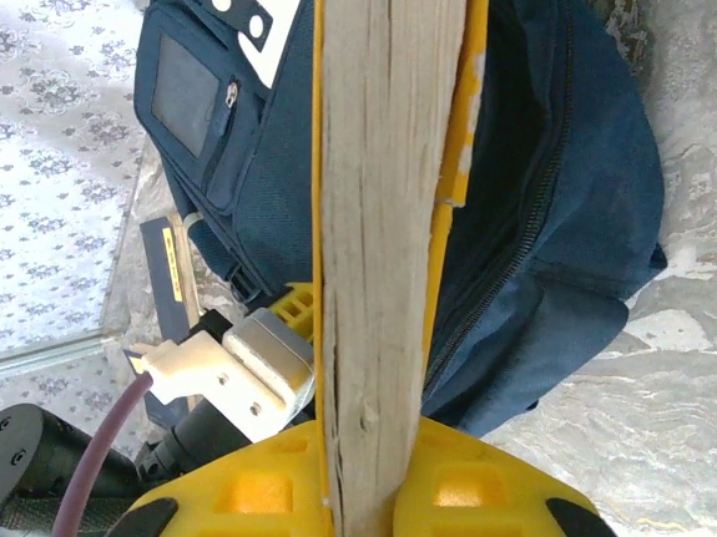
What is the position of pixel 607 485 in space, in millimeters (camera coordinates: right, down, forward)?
(132, 115, 259)

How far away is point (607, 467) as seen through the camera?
0.845 ft

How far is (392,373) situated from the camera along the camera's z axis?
2.44 inches

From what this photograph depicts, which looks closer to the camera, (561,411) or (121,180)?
(561,411)

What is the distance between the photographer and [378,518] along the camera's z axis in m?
0.066

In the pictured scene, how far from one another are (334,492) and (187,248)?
56.5cm

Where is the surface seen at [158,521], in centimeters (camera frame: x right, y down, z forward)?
(-2.4, 3.1, 6.0)

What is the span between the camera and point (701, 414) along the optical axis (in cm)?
22.0

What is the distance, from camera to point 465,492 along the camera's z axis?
7.2cm

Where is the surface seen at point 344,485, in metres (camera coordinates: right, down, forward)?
(-0.002, 0.028, 0.063)

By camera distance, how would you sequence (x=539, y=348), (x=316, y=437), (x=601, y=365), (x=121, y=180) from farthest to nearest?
(x=121, y=180) > (x=601, y=365) > (x=539, y=348) > (x=316, y=437)

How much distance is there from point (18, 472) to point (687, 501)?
0.962 ft

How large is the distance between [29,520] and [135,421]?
31.80 inches

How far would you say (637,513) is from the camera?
0.820 feet

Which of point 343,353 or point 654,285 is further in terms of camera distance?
point 654,285

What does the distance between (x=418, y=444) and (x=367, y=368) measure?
0.026 meters

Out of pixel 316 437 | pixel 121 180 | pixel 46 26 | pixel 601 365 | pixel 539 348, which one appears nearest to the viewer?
pixel 316 437

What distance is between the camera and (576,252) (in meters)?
0.201

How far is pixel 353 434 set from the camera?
0.204ft

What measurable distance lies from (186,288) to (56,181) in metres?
0.241

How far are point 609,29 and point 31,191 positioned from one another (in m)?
0.691

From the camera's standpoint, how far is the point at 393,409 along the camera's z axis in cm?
6.3

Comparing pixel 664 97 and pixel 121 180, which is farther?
pixel 121 180
